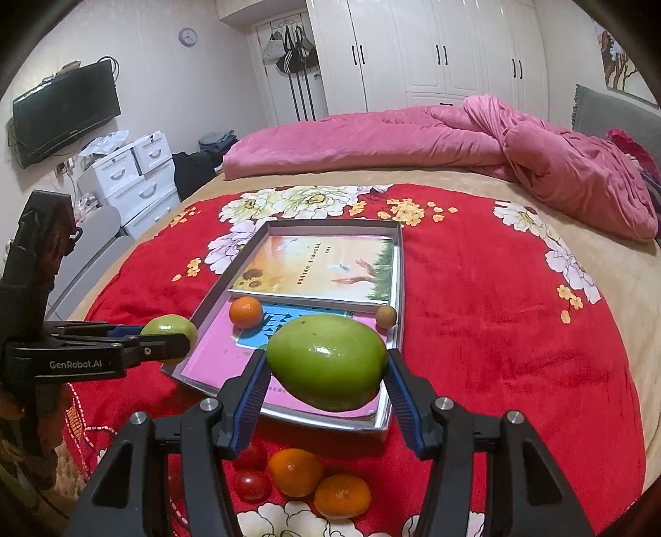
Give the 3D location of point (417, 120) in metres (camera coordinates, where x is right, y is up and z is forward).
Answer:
(0.396, 0.745, 0.888)

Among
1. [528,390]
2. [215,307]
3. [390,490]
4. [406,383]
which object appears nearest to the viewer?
[406,383]

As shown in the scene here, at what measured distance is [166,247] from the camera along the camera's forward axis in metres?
0.46

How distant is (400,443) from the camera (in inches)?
6.71

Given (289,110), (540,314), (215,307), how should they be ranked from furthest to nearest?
(289,110), (215,307), (540,314)

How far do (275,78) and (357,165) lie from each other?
120.12 inches

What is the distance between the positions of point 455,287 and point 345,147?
564 millimetres

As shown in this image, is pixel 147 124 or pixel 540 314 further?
pixel 147 124

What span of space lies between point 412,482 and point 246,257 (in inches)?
13.98

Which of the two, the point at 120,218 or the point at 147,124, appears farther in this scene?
the point at 147,124

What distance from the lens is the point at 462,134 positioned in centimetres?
56.8

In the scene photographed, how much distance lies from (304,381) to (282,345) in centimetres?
1.9

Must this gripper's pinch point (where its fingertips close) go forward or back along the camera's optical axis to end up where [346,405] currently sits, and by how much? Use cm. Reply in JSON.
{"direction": "back", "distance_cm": 3.5}

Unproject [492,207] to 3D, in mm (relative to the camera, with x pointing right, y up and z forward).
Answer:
(312, 154, 389)

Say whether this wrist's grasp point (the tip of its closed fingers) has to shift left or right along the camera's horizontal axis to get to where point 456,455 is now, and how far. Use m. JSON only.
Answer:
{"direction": "right", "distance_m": 0.033}

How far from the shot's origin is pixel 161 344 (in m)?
0.15

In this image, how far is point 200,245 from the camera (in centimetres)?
43.9

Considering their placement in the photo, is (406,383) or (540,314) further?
(540,314)

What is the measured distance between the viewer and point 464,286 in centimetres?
27.8

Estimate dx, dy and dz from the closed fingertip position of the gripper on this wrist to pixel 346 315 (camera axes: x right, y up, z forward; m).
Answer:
(0.020, 0.007, 0.151)

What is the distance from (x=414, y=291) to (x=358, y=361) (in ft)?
0.72

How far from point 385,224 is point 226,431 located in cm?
36.3

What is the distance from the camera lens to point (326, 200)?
1.641ft

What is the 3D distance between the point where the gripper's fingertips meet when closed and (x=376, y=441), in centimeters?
10.6

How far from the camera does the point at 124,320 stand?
12.93 inches

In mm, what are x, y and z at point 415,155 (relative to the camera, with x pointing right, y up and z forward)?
(246, 372, 608)

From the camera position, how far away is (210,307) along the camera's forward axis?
0.30 metres
